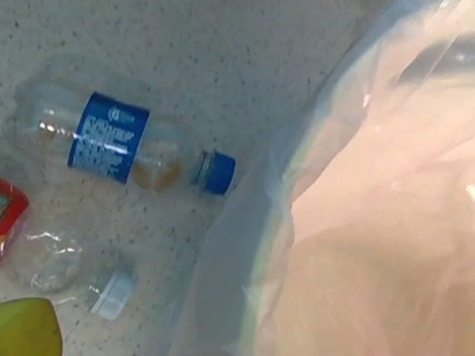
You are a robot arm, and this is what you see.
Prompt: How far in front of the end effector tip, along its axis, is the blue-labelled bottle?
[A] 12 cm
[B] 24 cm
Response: [B] 24 cm

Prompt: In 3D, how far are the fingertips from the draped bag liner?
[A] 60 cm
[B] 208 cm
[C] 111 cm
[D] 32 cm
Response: [D] 32 cm

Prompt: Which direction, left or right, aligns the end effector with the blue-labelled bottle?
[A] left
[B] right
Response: [A] left

